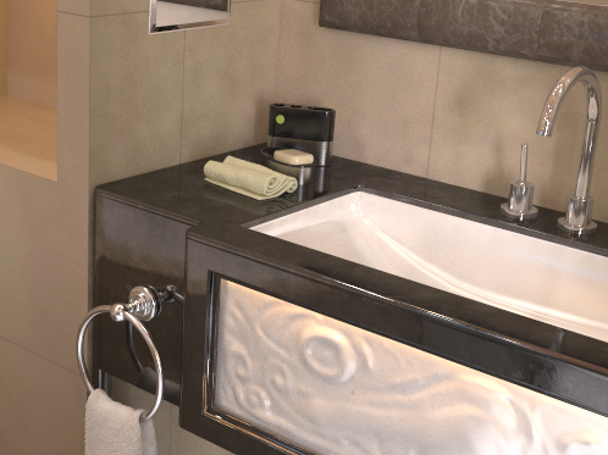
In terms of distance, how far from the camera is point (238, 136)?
2083 millimetres

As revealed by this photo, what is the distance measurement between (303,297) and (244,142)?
2.19ft

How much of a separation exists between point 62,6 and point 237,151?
18.7 inches

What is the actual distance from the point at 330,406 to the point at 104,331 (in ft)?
1.62

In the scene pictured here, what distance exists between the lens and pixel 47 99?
2376mm

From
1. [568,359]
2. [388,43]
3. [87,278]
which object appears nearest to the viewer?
[568,359]

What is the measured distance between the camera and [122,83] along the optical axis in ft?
5.89

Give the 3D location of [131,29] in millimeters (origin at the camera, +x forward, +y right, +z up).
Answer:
(1779, -287, 329)

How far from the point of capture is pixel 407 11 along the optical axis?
188cm

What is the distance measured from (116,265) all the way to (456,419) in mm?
657

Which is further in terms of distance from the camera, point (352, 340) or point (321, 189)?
point (321, 189)

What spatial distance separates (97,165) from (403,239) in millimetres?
535

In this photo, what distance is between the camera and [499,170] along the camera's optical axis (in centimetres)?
189

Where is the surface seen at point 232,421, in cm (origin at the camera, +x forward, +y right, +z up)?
(165, -11, -30)

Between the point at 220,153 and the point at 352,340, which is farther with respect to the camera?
the point at 220,153

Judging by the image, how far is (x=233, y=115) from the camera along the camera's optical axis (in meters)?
2.05

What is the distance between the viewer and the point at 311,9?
2047mm

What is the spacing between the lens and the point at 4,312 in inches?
79.3

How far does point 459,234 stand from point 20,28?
1153mm

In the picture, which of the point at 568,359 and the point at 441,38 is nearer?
the point at 568,359

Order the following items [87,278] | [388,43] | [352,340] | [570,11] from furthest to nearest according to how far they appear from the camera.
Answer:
[388,43] → [87,278] → [570,11] → [352,340]

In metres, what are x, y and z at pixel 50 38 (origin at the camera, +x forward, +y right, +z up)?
(2.33, -0.55, 0.41)

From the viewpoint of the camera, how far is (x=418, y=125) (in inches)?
77.4
